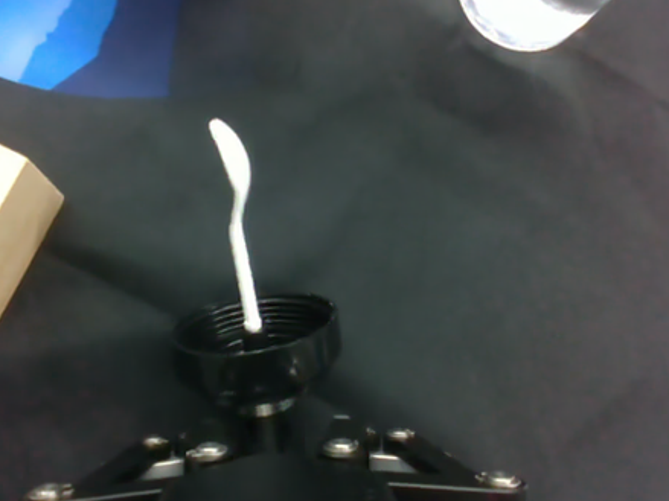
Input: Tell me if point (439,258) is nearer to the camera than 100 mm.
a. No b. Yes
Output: a
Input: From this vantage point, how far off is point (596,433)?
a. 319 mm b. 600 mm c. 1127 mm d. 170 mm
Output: a
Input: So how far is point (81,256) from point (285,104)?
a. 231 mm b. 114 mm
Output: b
